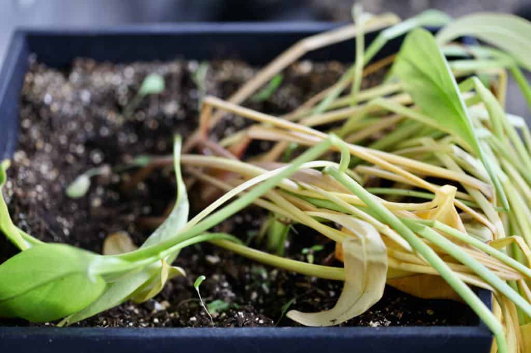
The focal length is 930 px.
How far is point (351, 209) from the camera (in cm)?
36.8
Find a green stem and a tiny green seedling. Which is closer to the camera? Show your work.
Green stem: at (231, 206), depth ≈ 32.5 cm
Tiny green seedling: at (86, 176), depth ≈ 48.6 cm
Compare the depths: 32.5 < 48.6
Closer to the camera: green stem
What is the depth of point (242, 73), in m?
0.541
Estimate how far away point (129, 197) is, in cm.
49.3
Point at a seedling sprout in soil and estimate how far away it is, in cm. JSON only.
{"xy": [200, 299], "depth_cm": 37.0}
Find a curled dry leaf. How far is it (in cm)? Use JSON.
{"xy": [355, 274], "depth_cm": 36.0}
